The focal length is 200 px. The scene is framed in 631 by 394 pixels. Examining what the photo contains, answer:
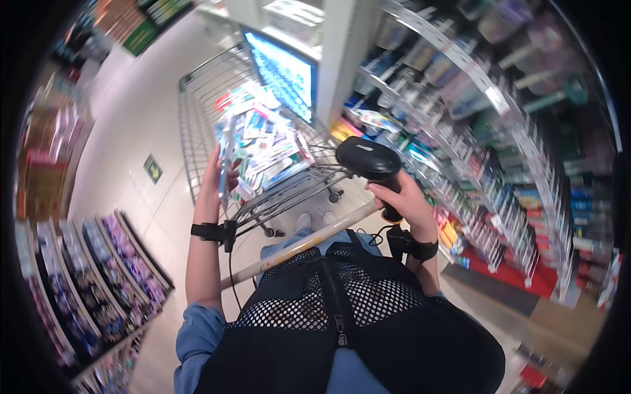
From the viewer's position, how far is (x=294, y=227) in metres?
1.367

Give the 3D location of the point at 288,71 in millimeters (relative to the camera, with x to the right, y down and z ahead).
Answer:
(-143, -603, 777)

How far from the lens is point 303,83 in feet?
2.646

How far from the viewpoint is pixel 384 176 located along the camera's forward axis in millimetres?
276

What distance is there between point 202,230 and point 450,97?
2.513 ft

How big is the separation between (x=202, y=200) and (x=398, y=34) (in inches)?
28.75

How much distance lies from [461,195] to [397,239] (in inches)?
33.35

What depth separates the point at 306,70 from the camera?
27.09 inches

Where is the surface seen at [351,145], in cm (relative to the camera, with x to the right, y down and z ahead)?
(4.8, -8.7, 29.8)

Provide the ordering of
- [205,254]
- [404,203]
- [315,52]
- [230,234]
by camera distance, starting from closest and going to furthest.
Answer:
[404,203]
[205,254]
[230,234]
[315,52]

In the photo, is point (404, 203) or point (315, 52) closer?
point (404, 203)

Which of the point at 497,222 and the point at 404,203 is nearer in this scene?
the point at 404,203

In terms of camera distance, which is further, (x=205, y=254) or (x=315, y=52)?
(x=315, y=52)

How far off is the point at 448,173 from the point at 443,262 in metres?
1.118

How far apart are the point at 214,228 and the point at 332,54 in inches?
21.75

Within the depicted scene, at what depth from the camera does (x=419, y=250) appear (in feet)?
1.018

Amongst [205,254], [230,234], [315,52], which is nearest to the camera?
[205,254]

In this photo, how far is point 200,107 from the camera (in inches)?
31.04

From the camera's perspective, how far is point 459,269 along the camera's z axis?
1.323 meters

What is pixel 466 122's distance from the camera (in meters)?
0.584

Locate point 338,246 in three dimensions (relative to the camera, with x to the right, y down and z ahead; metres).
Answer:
(0.040, 0.095, 0.433)

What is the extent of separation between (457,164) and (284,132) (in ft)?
2.247

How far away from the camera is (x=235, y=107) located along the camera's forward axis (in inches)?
32.91
